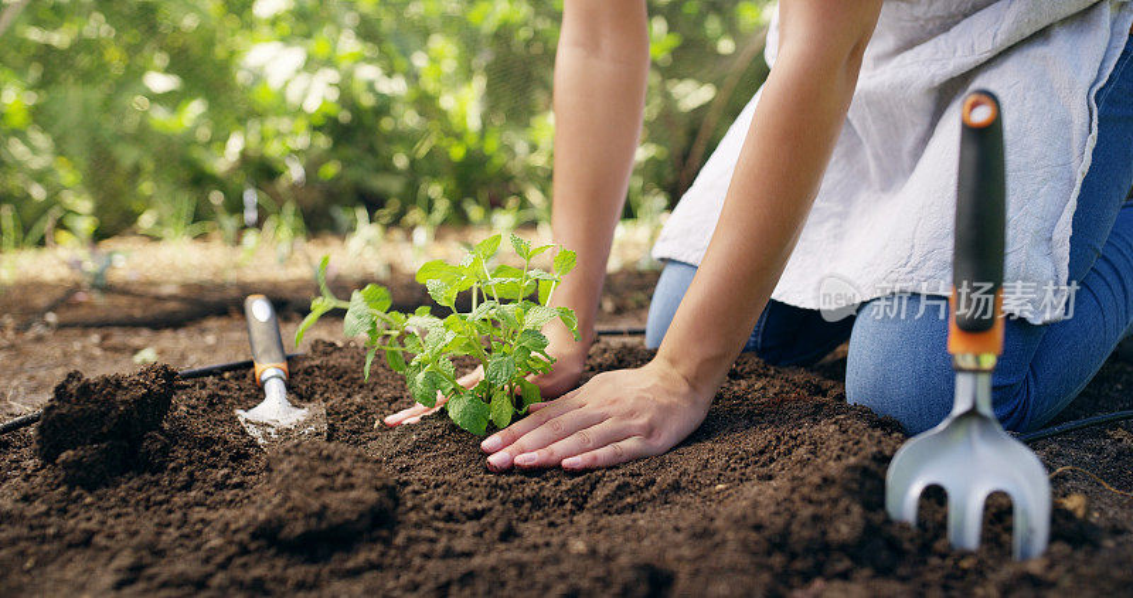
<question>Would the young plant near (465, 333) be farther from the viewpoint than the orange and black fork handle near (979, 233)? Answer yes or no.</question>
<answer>yes</answer>
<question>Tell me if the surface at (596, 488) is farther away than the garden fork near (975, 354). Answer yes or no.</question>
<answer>yes</answer>
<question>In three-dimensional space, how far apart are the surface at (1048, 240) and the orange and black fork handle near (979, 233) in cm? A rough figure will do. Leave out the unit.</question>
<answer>31</answer>
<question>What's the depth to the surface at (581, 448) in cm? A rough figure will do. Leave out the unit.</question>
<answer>77</answer>
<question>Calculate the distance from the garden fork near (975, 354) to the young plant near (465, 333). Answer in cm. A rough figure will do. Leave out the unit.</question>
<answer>36</answer>
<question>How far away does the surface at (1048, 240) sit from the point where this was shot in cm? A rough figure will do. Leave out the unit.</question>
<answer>84</answer>
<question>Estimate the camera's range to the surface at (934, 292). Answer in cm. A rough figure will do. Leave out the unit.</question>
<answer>87</answer>
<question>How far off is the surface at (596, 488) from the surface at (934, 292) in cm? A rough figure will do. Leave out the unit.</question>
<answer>33</answer>
